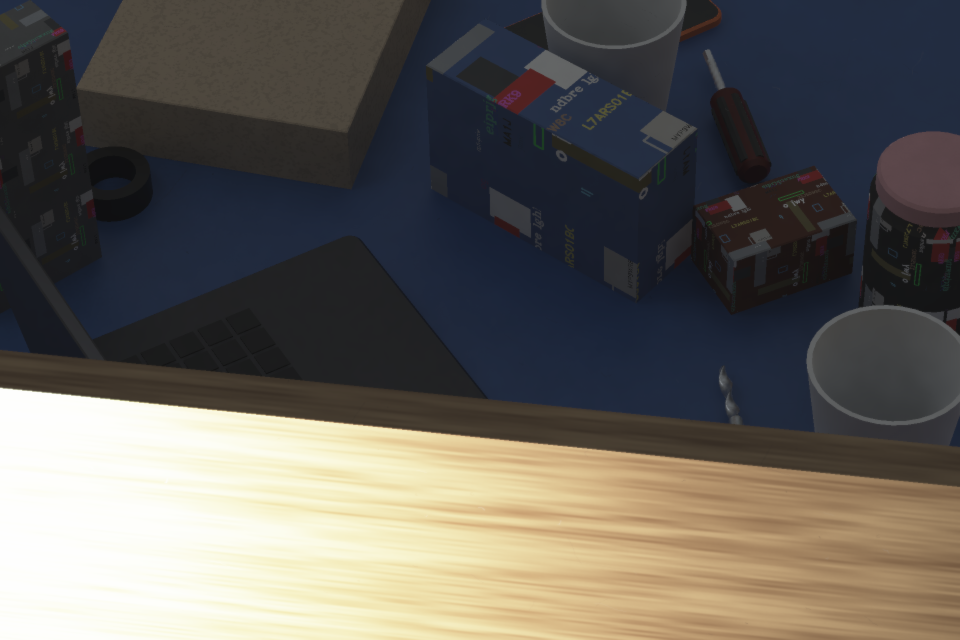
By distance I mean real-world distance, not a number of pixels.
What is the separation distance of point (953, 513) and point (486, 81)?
0.769 meters

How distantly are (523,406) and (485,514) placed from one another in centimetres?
4.9

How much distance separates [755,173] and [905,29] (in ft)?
0.615

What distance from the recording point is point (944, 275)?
5.835 feet

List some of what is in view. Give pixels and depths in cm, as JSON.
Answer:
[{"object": "screwdriver", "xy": [737, 129], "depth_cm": 195.7}]

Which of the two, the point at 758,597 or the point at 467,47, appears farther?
the point at 467,47

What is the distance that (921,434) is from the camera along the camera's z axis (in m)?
1.682

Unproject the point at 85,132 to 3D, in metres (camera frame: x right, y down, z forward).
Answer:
(-0.254, -0.121, 1.980)

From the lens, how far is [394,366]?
1830 mm

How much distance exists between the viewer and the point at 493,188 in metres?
1.908

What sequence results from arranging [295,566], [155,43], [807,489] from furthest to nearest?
1. [155,43]
2. [295,566]
3. [807,489]

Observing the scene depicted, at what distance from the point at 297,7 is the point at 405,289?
22.9 cm

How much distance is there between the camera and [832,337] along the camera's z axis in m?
1.730

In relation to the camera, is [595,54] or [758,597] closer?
[758,597]

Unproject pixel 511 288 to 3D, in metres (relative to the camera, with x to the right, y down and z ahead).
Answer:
(0.019, -0.019, 1.891)

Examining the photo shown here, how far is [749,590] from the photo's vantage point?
1.201 meters

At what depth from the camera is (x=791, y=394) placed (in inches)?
71.82

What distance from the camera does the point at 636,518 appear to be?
1181mm
